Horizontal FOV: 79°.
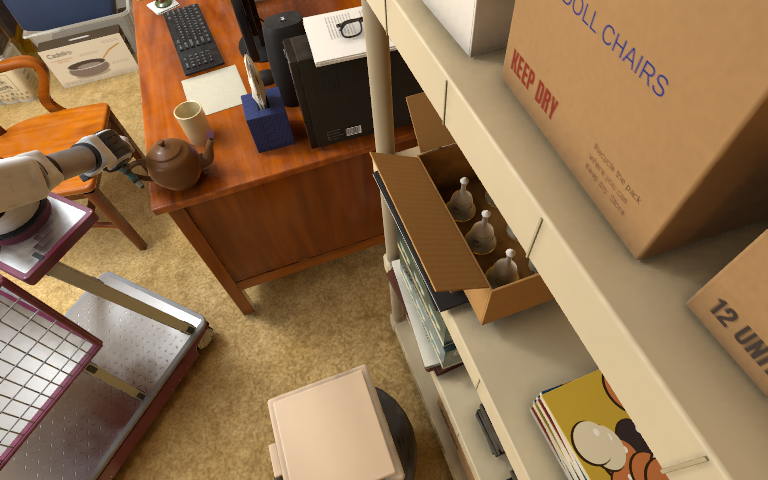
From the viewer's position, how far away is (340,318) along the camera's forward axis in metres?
1.90

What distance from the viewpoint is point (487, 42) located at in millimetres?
501

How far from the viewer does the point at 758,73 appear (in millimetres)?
226

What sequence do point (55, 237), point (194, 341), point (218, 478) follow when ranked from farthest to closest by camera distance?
point (194, 341) > point (218, 478) > point (55, 237)

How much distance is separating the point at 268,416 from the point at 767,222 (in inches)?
64.99

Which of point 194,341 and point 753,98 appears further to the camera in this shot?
point 194,341

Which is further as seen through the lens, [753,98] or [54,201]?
[54,201]

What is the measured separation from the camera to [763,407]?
0.30 m

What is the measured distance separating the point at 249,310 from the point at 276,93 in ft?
3.10

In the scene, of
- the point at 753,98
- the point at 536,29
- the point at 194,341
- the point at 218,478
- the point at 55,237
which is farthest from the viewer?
the point at 194,341

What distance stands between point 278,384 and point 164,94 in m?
1.11

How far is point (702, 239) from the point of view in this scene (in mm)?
366

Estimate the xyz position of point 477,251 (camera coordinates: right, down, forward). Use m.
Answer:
(0.174, 0.021, 0.861)

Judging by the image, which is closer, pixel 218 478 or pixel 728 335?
pixel 728 335

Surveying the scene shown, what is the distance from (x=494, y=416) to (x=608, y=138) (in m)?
0.55

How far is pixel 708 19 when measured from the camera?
24.3 centimetres

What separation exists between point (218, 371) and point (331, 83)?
1.21 metres

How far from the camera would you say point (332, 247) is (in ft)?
5.80

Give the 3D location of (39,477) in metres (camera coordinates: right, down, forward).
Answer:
(-1.105, 0.762, 1.486)

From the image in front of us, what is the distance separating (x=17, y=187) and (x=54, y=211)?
476mm

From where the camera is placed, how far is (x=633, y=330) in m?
0.33

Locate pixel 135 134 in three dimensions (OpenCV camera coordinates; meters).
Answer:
(-1.380, -0.586, 2.574)

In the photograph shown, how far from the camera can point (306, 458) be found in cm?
114.2
